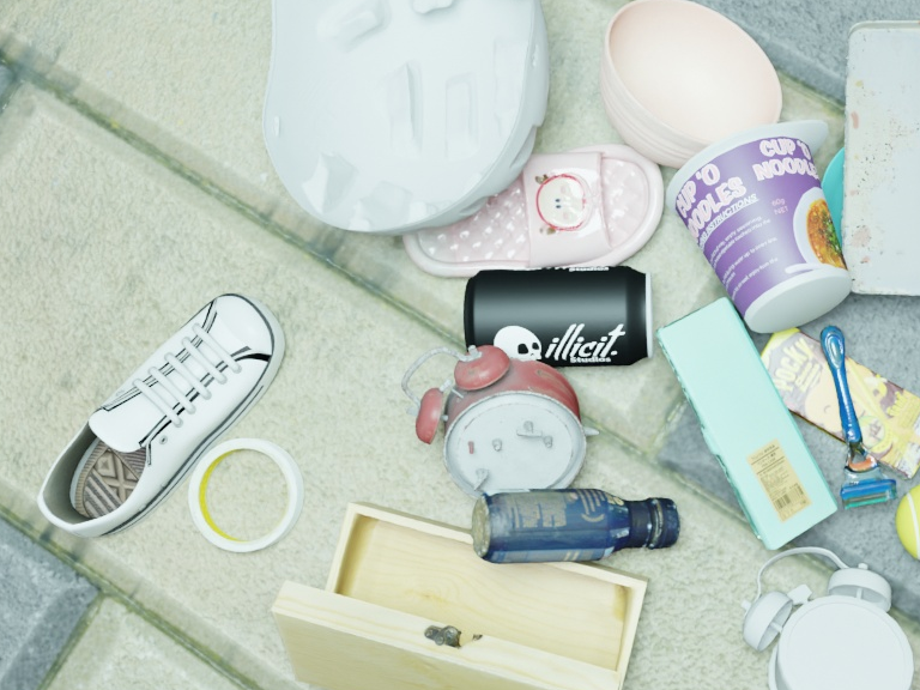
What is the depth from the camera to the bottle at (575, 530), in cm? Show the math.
Opposite edges: (471, 527), (680, 522)
Physical size across the view ≈ 16.0 cm
Apparent size = √((680 - 471)² + (527 - 522)²) = 209 px
Focal length ≈ 1100 px
Distance = focal length · physical size / apparent size = 1100 · 16.0 / 209 = 84.2 cm
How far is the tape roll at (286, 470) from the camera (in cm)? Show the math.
Opposite edges: (187, 497), (304, 497)
Physical size across the view ≈ 9.7 cm
Apparent size = 304 - 187 = 117 px
Distance = focal length · physical size / apparent size = 1100 · 9.7 / 117 = 91.2 cm
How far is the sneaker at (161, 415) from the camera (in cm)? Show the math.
Opposite edges: (59, 527), (272, 313)
Physical size across the view ≈ 24.6 cm
Apparent size = √((272 - 59)² + (527 - 313)²) = 302 px
Distance = focal length · physical size / apparent size = 1100 · 24.6 / 302 = 89.6 cm
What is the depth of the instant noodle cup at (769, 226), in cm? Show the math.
Opposite edges: (741, 132), (771, 332)
Physical size across the view ≈ 15.3 cm
Apparent size = √((771 - 741)² + (332 - 132)²) = 202 px
Distance = focal length · physical size / apparent size = 1100 · 15.3 / 202 = 83.3 cm
